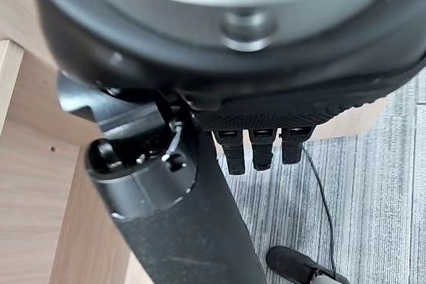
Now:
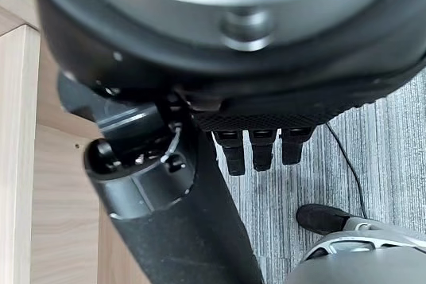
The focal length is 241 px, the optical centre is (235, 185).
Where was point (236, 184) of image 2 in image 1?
hidden
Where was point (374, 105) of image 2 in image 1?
[354, 163]
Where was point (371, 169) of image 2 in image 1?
[343, 223]
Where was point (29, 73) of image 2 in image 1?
[6, 90]
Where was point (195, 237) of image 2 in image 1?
on the gripper
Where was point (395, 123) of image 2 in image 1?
[371, 184]
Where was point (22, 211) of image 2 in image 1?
out of view
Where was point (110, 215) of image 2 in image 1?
on the gripper
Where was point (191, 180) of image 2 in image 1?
on the gripper
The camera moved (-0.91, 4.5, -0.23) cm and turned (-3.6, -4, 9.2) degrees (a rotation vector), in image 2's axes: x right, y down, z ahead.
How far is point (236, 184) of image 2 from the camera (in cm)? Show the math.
In image 1: hidden, so can't triangulate
Depth ≈ 63.6 cm
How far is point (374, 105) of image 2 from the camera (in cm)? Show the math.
In image 1: (354, 163)
Lens distortion: small
Without the rotation = (354, 163) rotated by (3.6, 4, -9.2) degrees = (370, 125)
Shift in y = 125 − 105 = 20 px
Pixels from centre = 125 − 185 = -60 px
Depth = (focal length × move down − pixels from centre × move ahead) ÷ shift = (241 × 4.5 − (-60) × (-0.23)) ÷ 20 = (1084.5 − 13.8) ÷ 20 = 1070.7 ÷ 20 = 53.5 cm
